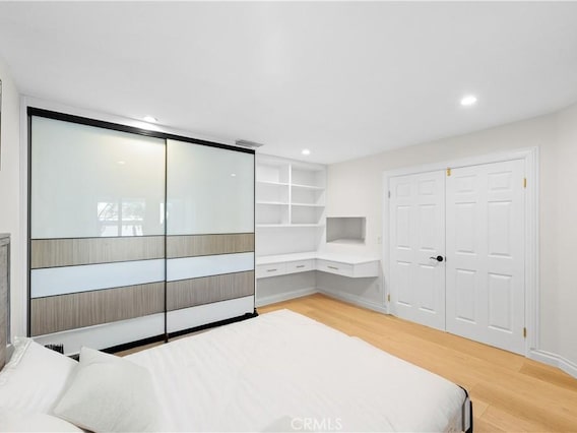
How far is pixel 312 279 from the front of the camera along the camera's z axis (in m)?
5.20

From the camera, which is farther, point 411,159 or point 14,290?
point 411,159

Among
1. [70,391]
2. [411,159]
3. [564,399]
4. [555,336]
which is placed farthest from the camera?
[411,159]

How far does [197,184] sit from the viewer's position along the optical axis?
336 cm

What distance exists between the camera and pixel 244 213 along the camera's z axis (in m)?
3.78

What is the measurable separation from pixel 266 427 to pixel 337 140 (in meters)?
3.18

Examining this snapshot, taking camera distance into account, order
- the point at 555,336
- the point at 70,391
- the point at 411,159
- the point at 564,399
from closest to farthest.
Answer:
1. the point at 70,391
2. the point at 564,399
3. the point at 555,336
4. the point at 411,159

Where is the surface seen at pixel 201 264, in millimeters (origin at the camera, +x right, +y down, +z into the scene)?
(-1081, 601, 3405)

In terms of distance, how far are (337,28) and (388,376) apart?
192cm

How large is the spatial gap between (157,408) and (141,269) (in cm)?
207

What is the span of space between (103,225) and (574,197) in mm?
4464

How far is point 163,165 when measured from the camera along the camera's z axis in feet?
10.2

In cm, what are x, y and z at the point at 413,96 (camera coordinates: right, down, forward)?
(106, -102, 227)

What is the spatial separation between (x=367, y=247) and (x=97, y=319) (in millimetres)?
3666

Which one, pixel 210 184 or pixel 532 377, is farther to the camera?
pixel 210 184

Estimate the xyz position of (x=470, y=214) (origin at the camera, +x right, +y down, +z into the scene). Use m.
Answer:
(2.17, -0.02, 3.19)

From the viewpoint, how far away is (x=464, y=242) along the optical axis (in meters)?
3.24

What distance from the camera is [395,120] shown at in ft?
9.29

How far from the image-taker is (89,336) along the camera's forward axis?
2714 mm

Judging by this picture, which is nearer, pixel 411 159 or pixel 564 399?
pixel 564 399

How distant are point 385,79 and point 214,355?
2269 millimetres

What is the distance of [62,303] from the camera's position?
2.55 m

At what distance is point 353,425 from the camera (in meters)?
1.14
